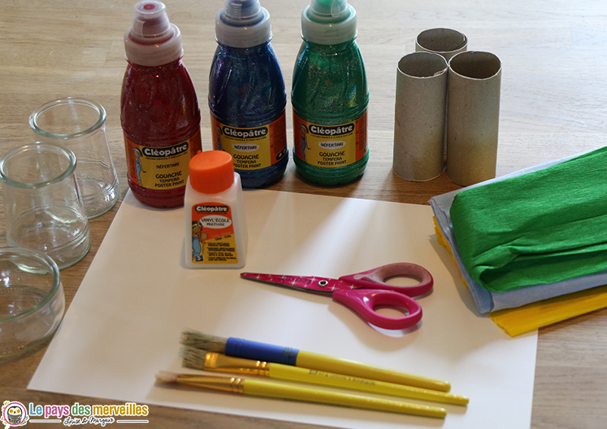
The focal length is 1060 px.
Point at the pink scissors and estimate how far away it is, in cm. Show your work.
Pixel: (365, 291)
Opposite edges: (240, 276), (427, 292)
Size in pixels = sqrt((427 - 240)**2 + (292 - 276)**2) = 188 px
True size ~ 13.4 cm
Depth = focal length * true size / size in pixels = 1060 * 13.4 / 188 = 75.6 cm
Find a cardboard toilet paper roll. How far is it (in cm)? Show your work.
Pixel: (473, 116)
Opposite edges: (470, 184), (476, 51)
Size in pixels = sqrt((476 - 470)**2 + (184 - 51)**2) = 133 px
True size ~ 10.5 cm
Depth = focal length * true size / size in pixels = 1060 * 10.5 / 133 = 83.7 cm
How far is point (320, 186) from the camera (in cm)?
87.7
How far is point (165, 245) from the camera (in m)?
0.820
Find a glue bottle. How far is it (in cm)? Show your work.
Pixel: (215, 212)
Opposite edges: (212, 150), (216, 267)
Size in pixels = sqrt((216 - 212)**2 + (267 - 150)**2) = 117 px
True size ~ 8.5 cm
Depth = focal length * true size / size in pixels = 1060 * 8.5 / 117 = 77.0 cm
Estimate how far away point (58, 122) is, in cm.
87.1
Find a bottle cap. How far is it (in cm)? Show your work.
Pixel: (211, 171)
Opposite edges: (190, 182), (231, 162)
Size in pixels = sqrt((231 - 190)**2 + (182 - 162)**2) = 46 px
True size ~ 3.3 cm
Depth = focal length * true size / size in pixels = 1060 * 3.3 / 46 = 76.0 cm
